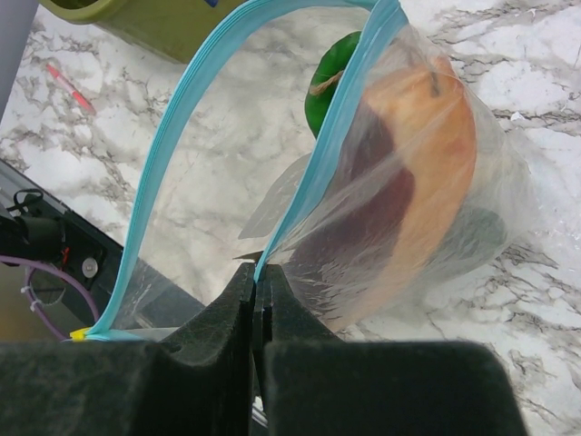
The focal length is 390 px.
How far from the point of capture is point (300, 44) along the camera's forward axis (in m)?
0.430

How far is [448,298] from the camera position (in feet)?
1.166

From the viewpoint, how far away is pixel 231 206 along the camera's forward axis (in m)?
0.457

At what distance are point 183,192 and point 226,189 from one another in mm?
62

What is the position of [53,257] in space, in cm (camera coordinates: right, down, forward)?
(-33.8, 5.6, 54.6)

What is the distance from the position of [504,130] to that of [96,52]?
0.546 meters

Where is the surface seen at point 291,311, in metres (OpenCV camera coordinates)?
(0.000, 0.022, 0.094)

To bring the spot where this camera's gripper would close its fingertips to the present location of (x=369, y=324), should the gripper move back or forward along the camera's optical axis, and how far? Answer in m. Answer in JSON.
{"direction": "forward", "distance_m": 0.234}

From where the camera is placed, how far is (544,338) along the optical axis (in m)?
0.324

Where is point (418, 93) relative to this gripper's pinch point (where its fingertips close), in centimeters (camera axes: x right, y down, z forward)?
(6.2, -6.9, 0.8)

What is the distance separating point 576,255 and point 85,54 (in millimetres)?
655

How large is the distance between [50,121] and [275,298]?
25.47 inches

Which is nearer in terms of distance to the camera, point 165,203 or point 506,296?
point 506,296

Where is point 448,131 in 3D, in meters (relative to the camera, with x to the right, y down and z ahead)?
(0.066, -0.036, 0.167)

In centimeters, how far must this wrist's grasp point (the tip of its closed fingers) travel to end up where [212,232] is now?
32.6

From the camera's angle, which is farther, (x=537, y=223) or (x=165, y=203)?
(x=165, y=203)

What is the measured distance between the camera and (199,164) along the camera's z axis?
0.477 meters

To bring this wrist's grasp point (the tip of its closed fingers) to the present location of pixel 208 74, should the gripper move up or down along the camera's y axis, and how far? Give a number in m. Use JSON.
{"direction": "up", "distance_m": 0.076}

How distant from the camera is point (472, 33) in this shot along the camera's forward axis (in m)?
0.360

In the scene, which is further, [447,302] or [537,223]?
[447,302]

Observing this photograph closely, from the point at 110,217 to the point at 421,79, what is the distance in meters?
0.487

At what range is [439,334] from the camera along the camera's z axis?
0.357 metres

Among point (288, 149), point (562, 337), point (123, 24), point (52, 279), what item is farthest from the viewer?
point (52, 279)

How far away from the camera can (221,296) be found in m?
0.105

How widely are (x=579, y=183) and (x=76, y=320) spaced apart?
1.999 ft

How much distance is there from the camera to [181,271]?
0.480 m

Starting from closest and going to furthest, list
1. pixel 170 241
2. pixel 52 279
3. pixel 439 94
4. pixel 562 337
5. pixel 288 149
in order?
pixel 439 94
pixel 562 337
pixel 288 149
pixel 170 241
pixel 52 279
